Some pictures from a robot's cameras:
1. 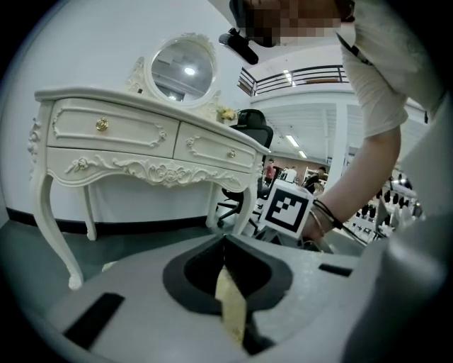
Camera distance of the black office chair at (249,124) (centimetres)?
83.6cm

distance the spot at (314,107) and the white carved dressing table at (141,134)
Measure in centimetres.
313.7cm

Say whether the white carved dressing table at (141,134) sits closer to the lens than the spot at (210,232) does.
yes

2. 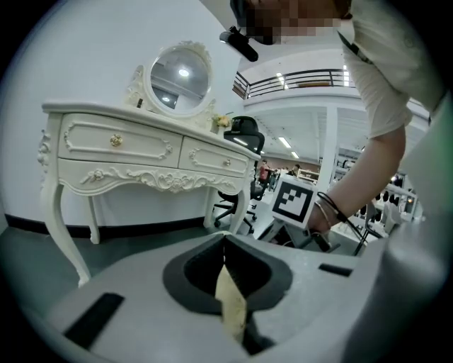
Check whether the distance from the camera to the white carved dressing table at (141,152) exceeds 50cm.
no

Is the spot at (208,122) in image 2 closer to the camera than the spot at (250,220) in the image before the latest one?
yes

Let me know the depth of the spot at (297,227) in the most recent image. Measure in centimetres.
13.4cm

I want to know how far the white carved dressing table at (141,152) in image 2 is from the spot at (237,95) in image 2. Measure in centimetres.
368.9cm

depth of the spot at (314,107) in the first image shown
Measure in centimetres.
174.3cm

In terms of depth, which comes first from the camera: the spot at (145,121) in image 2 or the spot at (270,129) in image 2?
the spot at (145,121) in image 2

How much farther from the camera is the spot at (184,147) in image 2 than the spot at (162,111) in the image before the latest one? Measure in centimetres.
12.5cm

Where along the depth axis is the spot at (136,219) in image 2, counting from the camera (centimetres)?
62.3cm

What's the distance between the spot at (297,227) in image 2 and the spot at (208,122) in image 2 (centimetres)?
87.7cm

